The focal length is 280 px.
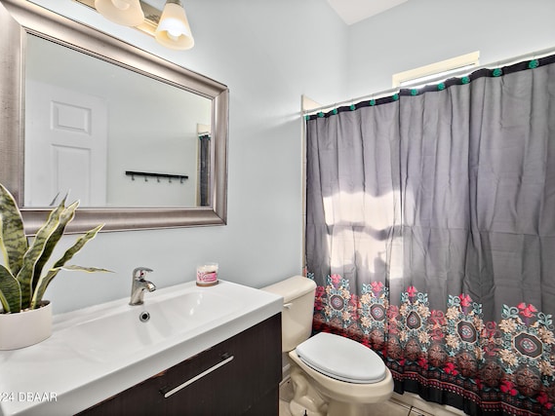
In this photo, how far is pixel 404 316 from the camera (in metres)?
1.57

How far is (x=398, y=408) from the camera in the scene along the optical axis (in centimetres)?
160

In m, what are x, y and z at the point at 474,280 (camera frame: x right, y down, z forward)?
(1.01, 0.37, 1.37)

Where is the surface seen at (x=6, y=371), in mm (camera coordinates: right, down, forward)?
(-597, 362, 642)

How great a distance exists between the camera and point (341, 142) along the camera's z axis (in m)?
1.85

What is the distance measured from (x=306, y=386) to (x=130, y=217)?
1.32 meters

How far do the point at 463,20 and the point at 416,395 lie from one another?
249cm

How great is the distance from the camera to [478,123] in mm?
1360

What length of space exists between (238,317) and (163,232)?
0.56m

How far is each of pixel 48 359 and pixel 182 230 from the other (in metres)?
0.68

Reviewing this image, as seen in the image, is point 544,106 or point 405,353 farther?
point 405,353

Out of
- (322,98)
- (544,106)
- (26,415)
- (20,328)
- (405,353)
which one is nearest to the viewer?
(26,415)

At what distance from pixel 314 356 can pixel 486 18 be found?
243 cm

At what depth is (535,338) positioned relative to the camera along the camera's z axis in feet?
3.97

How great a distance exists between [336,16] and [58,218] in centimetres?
253

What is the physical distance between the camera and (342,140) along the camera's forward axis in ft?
6.06

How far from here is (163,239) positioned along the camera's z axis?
1.25 m

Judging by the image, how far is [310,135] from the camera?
6.56ft

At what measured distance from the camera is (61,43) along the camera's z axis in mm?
976

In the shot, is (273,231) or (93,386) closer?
(93,386)

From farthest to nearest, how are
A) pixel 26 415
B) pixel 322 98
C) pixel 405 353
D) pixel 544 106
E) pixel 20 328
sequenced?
1. pixel 322 98
2. pixel 405 353
3. pixel 544 106
4. pixel 20 328
5. pixel 26 415

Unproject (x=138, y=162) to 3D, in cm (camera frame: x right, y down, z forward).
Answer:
(-58, -19, 120)

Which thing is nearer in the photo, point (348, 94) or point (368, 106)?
point (368, 106)
